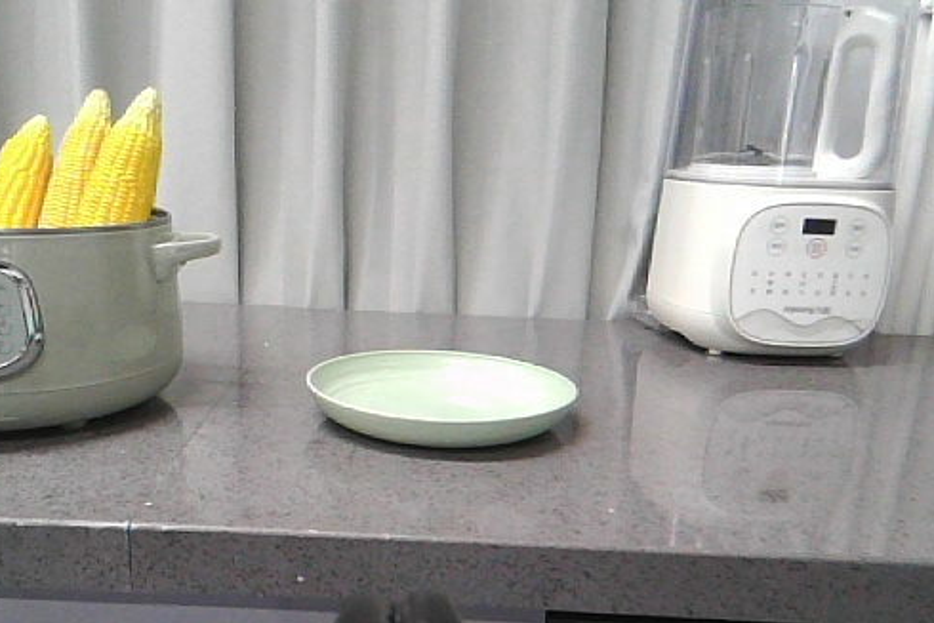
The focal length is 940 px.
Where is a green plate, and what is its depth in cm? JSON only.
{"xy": [443, 395], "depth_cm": 73.0}
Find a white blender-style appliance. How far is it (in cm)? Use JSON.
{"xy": [778, 181], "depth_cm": 87.5}
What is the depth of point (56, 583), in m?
0.51
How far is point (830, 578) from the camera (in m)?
0.50
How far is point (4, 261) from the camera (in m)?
0.56
